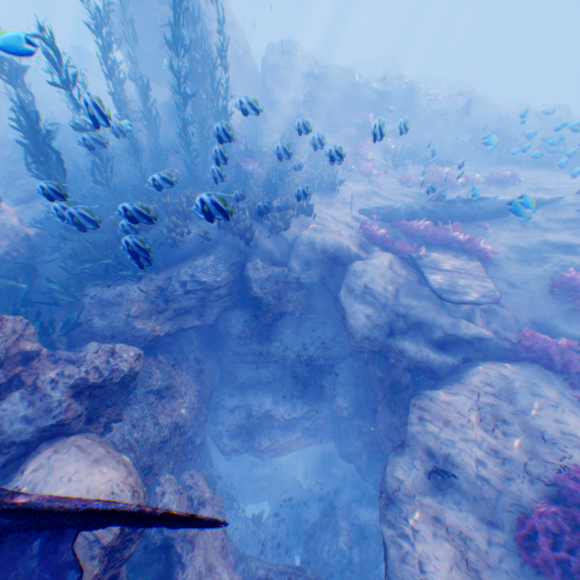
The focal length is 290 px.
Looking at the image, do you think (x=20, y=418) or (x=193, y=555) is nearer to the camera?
(x=20, y=418)

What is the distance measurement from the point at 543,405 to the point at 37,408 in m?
10.7

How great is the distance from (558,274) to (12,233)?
1741cm

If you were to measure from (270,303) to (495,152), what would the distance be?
1991cm

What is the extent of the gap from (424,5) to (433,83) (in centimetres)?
5096

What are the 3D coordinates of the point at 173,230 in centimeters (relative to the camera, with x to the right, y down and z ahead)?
(-393, -200, 979)

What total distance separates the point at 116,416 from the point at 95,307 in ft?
11.3

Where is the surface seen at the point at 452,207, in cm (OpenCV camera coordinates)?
(699, -356, 1246)

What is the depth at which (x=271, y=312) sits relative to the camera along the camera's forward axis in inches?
412

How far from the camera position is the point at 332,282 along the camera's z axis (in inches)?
433

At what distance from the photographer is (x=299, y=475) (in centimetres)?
1562

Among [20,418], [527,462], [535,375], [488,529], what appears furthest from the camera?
[535,375]

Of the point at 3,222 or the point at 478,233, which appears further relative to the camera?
the point at 478,233

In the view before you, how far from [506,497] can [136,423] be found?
832cm

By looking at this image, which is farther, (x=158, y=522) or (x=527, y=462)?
(x=527, y=462)

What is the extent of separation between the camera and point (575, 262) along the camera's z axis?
31.6 feet

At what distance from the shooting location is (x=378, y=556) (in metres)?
10.8

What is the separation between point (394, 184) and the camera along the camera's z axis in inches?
649

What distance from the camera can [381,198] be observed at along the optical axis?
14.8 metres

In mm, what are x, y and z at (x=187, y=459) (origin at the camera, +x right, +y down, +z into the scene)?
(-3300, 5423, 9305)

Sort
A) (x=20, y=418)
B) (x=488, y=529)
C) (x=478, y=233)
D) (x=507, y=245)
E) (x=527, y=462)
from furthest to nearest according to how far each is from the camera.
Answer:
(x=478, y=233)
(x=507, y=245)
(x=527, y=462)
(x=488, y=529)
(x=20, y=418)

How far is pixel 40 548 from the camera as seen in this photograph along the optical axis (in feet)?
9.20

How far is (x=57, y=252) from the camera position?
31.6 ft
